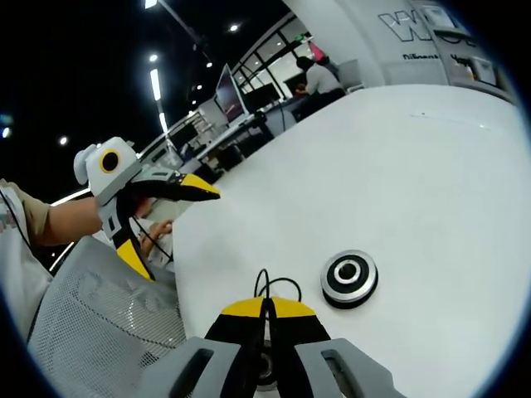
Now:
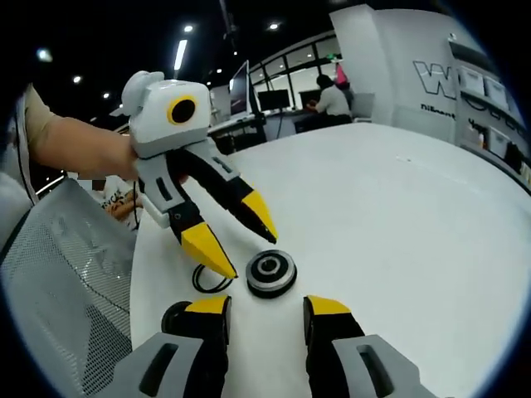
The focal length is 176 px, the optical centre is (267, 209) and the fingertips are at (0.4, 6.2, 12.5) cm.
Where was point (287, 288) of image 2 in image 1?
[370, 294]
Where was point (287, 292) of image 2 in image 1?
[370, 298]
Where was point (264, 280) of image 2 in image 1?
[344, 290]
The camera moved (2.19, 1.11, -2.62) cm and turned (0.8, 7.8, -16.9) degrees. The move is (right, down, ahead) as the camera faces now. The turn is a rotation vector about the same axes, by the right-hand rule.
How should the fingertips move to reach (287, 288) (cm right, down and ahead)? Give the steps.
Same point in image 1: (370, 294)
Lens distortion: too large to triangulate
Depth by eye ≈ 13.1 cm
Right of the camera ≈ 1.6 cm
Down from the camera ≈ 6.3 cm
From the fingertips = (right, down, depth) − fingertips = (1.6, 6.3, 13.1) − (0.4, 6.2, 12.5) = (1.2, 0.1, 0.6) cm
Between the fingers? maybe
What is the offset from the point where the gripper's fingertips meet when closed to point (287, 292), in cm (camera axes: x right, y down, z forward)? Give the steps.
Same point in image 1: (370, 298)
Lens distortion: too large to triangulate
Depth by eye ≈ 14.0 cm
Right of the camera ≈ 1.7 cm
Down from the camera ≈ 7.1 cm
From the fingertips = (right, down, depth) − fingertips = (1.7, 7.1, 14.0) − (0.4, 6.2, 12.5) = (1.3, 0.9, 1.5) cm
Between the fingers? maybe
